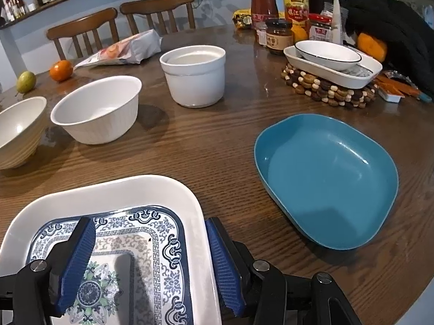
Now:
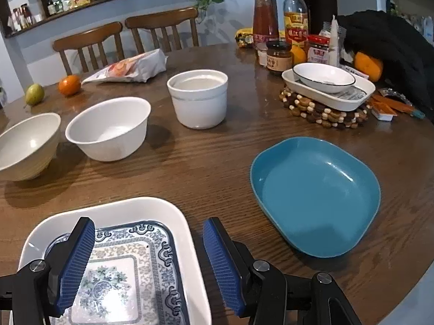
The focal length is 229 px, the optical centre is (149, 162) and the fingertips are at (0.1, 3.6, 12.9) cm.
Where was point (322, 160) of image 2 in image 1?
[331, 139]
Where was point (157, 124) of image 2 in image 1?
[151, 104]
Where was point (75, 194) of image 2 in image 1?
[60, 180]
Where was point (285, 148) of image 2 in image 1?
[290, 126]
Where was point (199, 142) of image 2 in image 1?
[195, 121]
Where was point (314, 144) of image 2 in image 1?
[322, 122]
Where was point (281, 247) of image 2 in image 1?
[291, 237]
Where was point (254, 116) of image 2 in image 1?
[254, 94]
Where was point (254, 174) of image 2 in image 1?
[259, 153]
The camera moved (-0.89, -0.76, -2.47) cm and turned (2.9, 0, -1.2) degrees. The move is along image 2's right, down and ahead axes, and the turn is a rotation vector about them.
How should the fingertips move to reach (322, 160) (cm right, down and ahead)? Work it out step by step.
Same point in image 1: (331, 139)
Lens distortion: too large to triangulate
Depth ≈ 19.5 cm
Right of the camera ≈ 18.6 cm
Down from the camera ≈ -0.2 cm
From the fingertips = (right, down, depth) − fingertips = (18.6, -0.2, 19.5) − (0.1, 3.6, 12.9) = (18.5, -3.8, 6.6) cm
Between the fingers? no
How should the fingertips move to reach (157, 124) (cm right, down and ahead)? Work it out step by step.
Same point in image 1: (151, 104)
Lens distortion: small
Without the rotation = (151, 104) rotated by (-2.9, 0, 1.2) degrees = (152, 116)
Parallax in y = 116 − 124 = -8 px, too small to triangulate
Depth ≈ 33.6 cm
Right of the camera = (x − centre x) × depth ÷ focal length = (157 − 149) × 33.6 ÷ 229 = 1.2 cm
Down from the camera = (y − centre y) × depth ÷ focal length = (124 − 162) × 33.6 ÷ 229 = -5.6 cm
From the fingertips = (right, down, depth) − fingertips = (1.2, -5.6, 33.6) − (0.1, 3.6, 12.9) = (1.1, -9.2, 20.7) cm
Between the fingers? no
